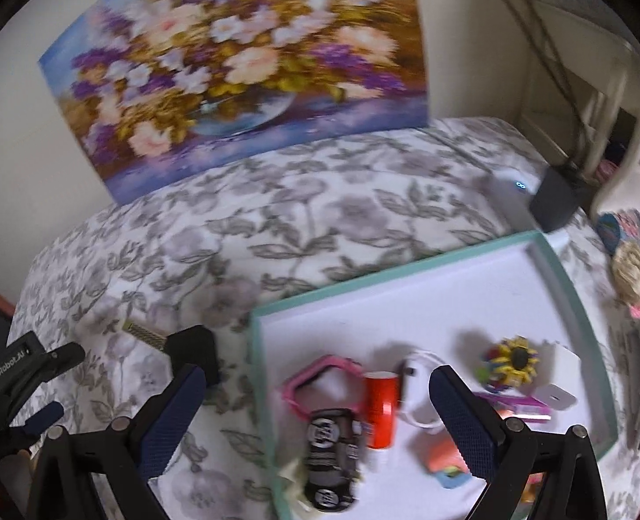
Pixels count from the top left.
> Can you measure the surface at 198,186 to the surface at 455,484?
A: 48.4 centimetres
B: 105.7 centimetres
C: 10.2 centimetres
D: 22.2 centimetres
A
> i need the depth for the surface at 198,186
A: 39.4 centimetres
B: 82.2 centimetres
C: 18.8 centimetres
A
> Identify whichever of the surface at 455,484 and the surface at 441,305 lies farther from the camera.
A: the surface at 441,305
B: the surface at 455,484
A
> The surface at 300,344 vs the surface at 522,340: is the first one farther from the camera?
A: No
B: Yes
B
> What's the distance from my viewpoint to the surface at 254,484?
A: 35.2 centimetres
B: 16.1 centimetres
B
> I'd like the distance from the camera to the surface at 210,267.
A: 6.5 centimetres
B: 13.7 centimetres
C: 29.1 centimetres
C
